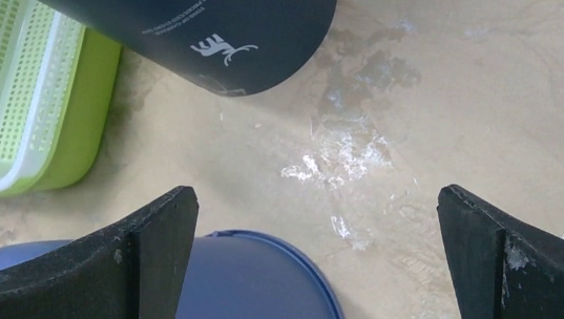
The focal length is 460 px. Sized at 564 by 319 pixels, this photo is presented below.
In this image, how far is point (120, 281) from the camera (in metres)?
0.097

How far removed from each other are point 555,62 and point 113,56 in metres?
0.513

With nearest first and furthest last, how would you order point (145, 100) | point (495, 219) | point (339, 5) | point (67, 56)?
1. point (495, 219)
2. point (339, 5)
3. point (67, 56)
4. point (145, 100)

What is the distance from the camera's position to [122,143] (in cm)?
59.0

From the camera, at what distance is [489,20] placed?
0.409 metres

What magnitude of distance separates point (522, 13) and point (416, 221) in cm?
21.7

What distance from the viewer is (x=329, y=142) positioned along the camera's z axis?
46.1 cm

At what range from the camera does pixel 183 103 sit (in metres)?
0.559

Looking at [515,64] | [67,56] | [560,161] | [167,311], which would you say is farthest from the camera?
[67,56]

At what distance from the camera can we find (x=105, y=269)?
0.297 ft

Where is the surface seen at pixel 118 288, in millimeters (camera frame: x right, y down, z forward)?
(-33, 26, 96)

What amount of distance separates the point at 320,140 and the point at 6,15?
54.5cm

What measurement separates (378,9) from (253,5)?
0.152m

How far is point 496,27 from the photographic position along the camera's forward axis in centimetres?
40.5

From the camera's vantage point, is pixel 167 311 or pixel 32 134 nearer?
pixel 167 311

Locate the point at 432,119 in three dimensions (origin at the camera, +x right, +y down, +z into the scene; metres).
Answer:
(0.142, -0.038, 0.416)

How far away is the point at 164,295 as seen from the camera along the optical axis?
122 millimetres

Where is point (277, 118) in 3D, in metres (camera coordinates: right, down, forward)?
(-0.003, -0.045, 0.494)

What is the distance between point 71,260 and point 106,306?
1.1cm

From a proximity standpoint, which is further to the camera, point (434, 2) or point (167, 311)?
point (434, 2)

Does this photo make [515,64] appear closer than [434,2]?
Yes

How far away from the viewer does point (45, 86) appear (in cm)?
50.6

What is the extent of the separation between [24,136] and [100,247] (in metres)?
0.466
